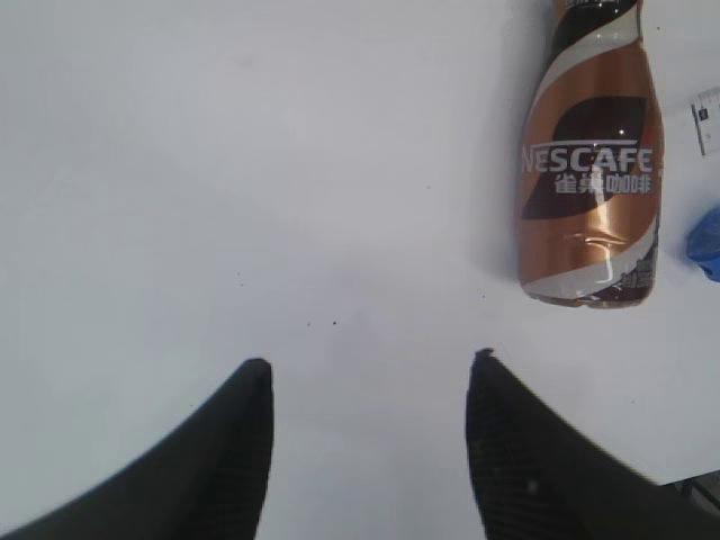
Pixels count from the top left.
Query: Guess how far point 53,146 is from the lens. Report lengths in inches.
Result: It's roughly 9.9 in from the lens.
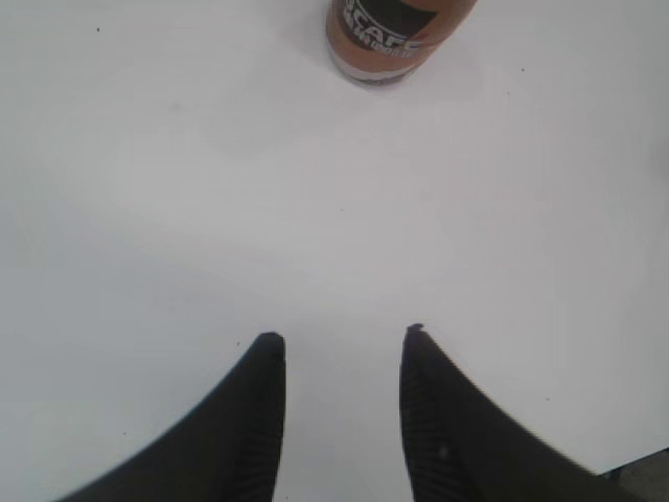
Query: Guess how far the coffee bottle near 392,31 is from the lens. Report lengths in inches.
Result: It's roughly 8.3 in from the lens.
